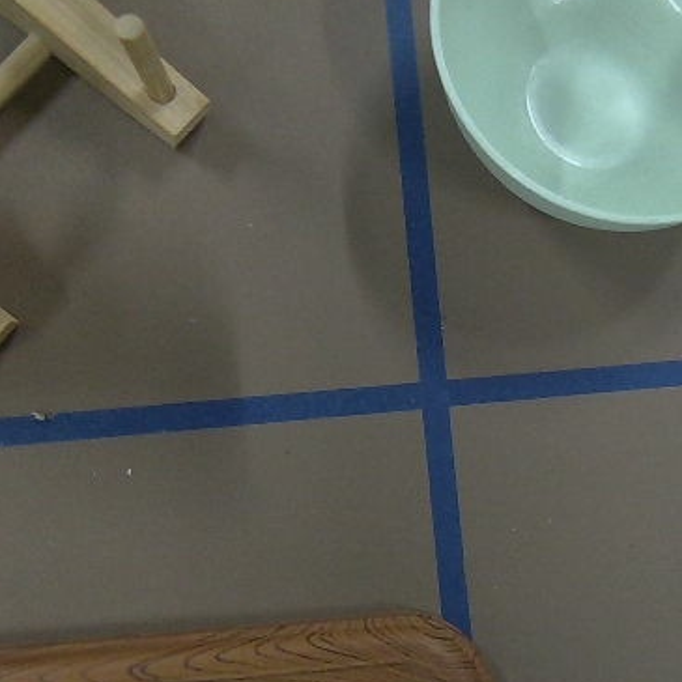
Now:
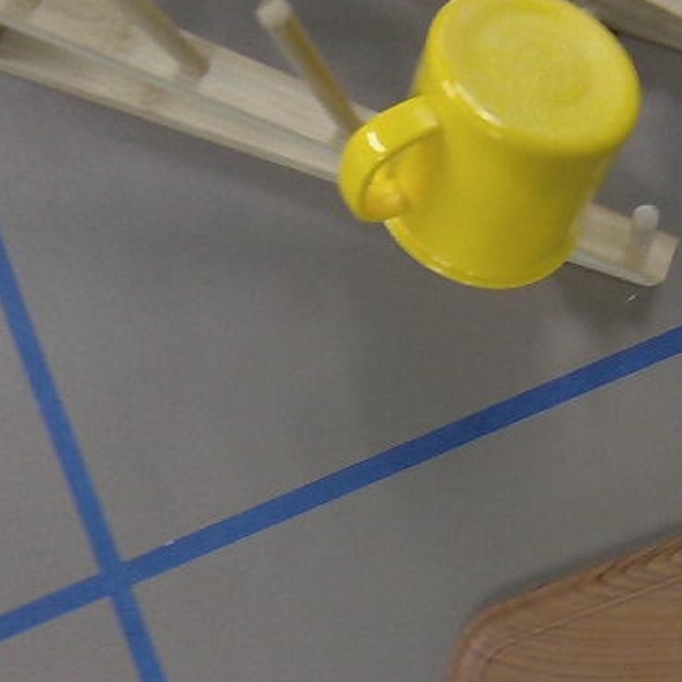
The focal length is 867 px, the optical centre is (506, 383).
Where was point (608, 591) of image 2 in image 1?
out of view
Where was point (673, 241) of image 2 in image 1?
[1, 319]
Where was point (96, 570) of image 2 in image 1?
out of view
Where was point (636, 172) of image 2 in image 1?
[28, 229]
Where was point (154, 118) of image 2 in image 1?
out of view
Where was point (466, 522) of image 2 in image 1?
out of view
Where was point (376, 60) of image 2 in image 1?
out of view
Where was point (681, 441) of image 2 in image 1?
out of view
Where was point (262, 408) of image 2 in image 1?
out of view
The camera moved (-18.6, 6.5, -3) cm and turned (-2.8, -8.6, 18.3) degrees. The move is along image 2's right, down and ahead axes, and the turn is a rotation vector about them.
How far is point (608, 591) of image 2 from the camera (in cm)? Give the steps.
In image 1: out of view, so can't triangulate
Depth ≈ 32.3 cm
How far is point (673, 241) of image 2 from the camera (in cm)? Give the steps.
In image 1: (1, 319)
Lens distortion: small
Corrected for the turn = (1, 319) rotated by (2.8, 8.6, -18.3) degrees = (159, 414)
Shift in x = 159 - 673 = -514 px
Pixels from centre = 159 - 506 = -347 px
Depth = (focal length * move right - pixels from centre * move ahead) / shift = (867 * (-18.6) - (-347) * (-3)) / (-514) = (-16126.2 - 1041) / (-514) = -17167.2 / (-514) = 33.4 cm
